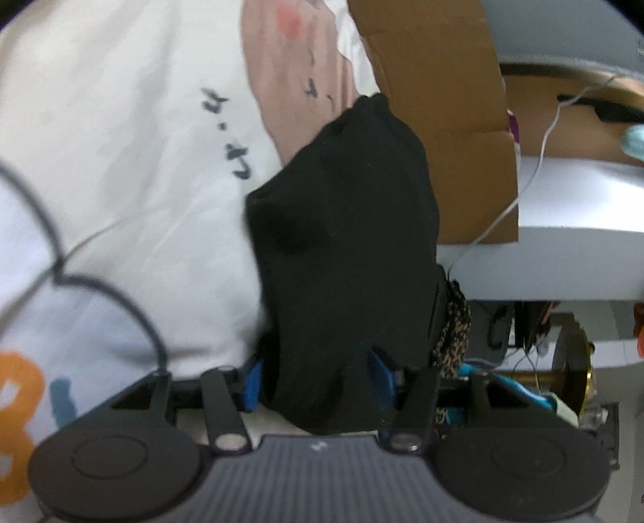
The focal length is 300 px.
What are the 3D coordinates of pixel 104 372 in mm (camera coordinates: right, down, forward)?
(-64, 27, 67)

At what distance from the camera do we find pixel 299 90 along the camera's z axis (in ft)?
0.523

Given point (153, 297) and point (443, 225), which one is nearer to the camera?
point (153, 297)

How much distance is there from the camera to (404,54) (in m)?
0.359

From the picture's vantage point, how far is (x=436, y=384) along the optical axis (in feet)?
0.281

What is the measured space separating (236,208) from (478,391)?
11.5cm

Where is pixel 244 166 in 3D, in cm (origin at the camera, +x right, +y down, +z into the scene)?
(-3.4, -5.2, 12.3)

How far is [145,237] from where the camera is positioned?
0.270ft

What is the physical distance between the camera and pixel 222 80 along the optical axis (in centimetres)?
10.4

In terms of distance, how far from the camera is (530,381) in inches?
42.77

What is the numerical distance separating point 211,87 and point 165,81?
0.97 inches

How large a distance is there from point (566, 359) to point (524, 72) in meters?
1.250

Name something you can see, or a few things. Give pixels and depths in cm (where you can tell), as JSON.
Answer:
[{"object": "black garment", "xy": [342, 241]}, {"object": "printed bedspread", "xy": [120, 181], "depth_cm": 7.1}]

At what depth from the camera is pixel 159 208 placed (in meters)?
0.086

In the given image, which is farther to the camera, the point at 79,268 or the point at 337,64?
the point at 337,64

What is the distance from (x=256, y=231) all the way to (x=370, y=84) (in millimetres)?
284

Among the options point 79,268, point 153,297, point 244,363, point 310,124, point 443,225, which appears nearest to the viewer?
point 79,268

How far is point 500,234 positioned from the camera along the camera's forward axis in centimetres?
50.5
